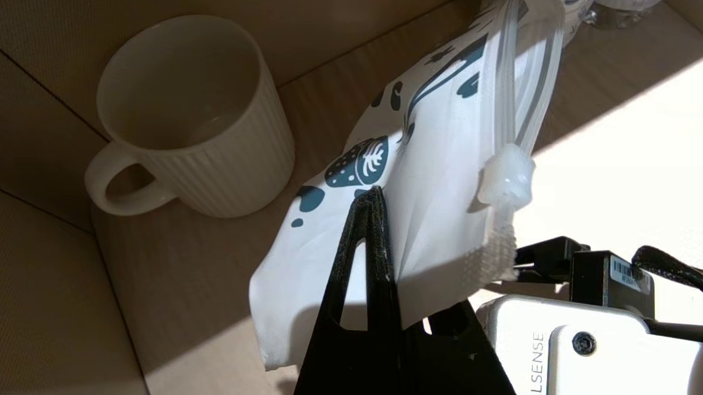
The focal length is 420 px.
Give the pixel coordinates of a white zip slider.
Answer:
(506, 182)

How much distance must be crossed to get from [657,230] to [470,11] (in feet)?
0.73

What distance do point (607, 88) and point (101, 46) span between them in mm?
344

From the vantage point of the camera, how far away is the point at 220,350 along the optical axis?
26.4cm

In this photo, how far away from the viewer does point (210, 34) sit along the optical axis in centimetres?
24.9

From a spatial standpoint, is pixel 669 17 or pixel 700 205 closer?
pixel 700 205

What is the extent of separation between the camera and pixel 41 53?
0.22 m

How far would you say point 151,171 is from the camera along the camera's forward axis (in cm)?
23.7

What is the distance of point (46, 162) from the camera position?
260 millimetres

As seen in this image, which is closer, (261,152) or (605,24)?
(261,152)

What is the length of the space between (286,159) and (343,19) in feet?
0.39

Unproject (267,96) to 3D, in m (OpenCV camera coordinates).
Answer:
(-0.047, -0.056, 0.236)

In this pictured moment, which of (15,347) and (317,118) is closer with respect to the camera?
(15,347)

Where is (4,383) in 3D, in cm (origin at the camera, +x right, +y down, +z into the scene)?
(-13.8, 7.4, 16.2)

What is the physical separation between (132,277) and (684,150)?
39.4 cm

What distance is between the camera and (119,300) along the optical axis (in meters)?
0.28

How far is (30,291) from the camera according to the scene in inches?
8.06

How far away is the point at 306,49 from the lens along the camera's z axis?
0.33 meters
